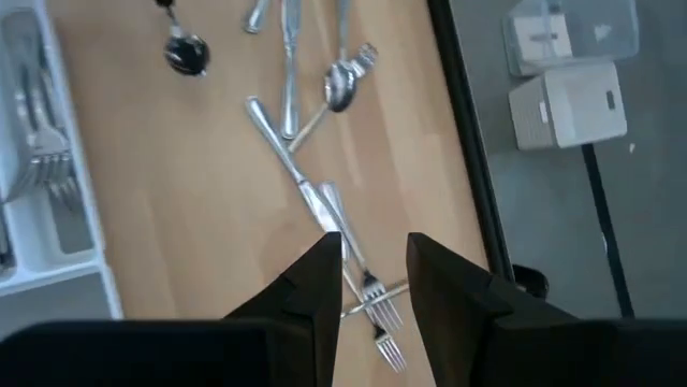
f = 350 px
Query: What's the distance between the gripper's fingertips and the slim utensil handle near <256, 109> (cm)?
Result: 32.5 centimeters from the fingertips.
